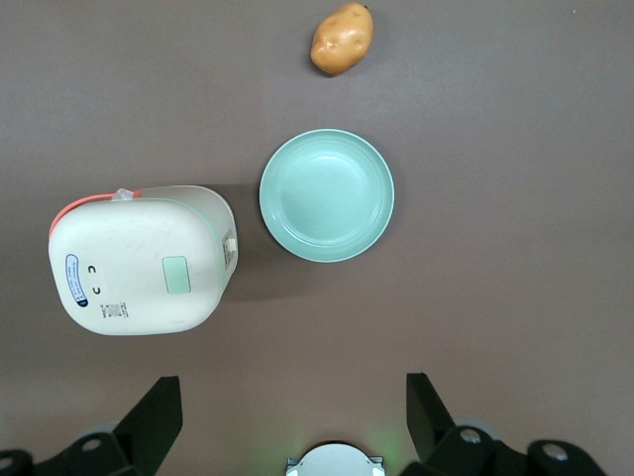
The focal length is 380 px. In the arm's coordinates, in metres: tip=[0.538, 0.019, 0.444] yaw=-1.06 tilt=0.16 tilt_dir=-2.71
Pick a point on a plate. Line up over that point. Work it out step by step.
Plate: at (327, 185)
Where the gripper would land: (318, 191)
Gap right in the picture ≈ 0.013 m
Gap up in the picture ≈ 0.009 m
Picture right, in the arm's axes = (cos(yaw), sin(yaw)) = (cos(-1.06), sin(-1.06)) = (0.489, -0.872)
Picture up, in the arm's axes = (-sin(yaw), cos(yaw)) = (0.872, 0.489)
Move = gap right × picture right + gap up × picture up = 0.013 × (0.489, -0.872) + 0.009 × (0.872, 0.489) = (0.014, -0.007) m
Goal = tip + move = (0.538, 0.019) + (0.014, -0.007) = (0.552, 0.012) m
Length of the move = √(0.014² + (-0.007)²) = 0.016 m
Already lined up (within 0.02 m)? 0.016 < 0.02, so yes
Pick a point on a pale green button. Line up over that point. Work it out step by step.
Pale green button: at (174, 265)
Where the gripper would land: (318, 191)
Gap right in the picture ≈ -0.158 m
Gap up in the picture ≈ -0.048 m
Picture right, in the arm's axes = (cos(yaw), sin(yaw)) = (cos(-1.06), sin(-1.06)) = (0.489, -0.872)
Picture up, in the arm's axes = (-sin(yaw), cos(yaw)) = (0.872, 0.489)
Move = gap right × picture right + gap up × picture up = -0.158 × (0.489, -0.872) + (-0.048) × (0.872, 0.489) = (-0.119, 0.114) m
Goal = tip + move = (0.538, 0.019) + (-0.119, 0.114) = (0.419, 0.133) m
Length of the move = √((-0.119)² + 0.114²) = 0.165 m
Already lined up (within 0.02 m)? 0.165 ≥ 0.02, so no
